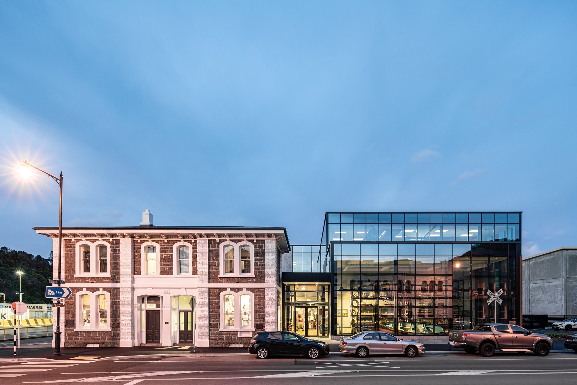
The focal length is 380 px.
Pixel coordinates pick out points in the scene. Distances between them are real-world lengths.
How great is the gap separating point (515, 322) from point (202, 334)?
23.4m

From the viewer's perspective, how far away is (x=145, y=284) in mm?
24945

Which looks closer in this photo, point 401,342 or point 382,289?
point 401,342

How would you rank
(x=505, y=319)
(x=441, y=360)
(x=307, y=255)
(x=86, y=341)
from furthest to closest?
(x=307, y=255) → (x=505, y=319) → (x=86, y=341) → (x=441, y=360)

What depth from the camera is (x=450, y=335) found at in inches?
859

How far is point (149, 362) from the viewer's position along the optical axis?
19067mm

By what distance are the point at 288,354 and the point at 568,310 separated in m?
43.8

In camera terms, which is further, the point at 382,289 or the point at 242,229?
the point at 382,289

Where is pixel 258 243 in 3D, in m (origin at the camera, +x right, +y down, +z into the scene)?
(-2.00, 3.41, 25.29)

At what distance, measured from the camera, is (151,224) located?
27.9 metres

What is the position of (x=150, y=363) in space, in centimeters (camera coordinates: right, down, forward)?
(-669, 832, 1858)

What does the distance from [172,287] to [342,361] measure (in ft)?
39.6

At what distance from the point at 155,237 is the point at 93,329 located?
7.01 m

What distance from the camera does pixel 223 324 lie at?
80.5 feet

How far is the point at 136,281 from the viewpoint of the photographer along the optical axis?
24987mm

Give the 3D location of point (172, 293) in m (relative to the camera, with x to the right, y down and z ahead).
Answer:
(-7.53, 6.59, 24.85)

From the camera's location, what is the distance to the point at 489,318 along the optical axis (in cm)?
2933

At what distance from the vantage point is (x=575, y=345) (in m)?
21.3

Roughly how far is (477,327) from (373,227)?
11.4m

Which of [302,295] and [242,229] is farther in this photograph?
[302,295]

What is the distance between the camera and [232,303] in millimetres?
24937

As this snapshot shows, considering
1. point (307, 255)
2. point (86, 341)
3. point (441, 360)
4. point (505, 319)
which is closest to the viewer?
point (441, 360)

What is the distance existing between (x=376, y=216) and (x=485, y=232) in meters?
9.01
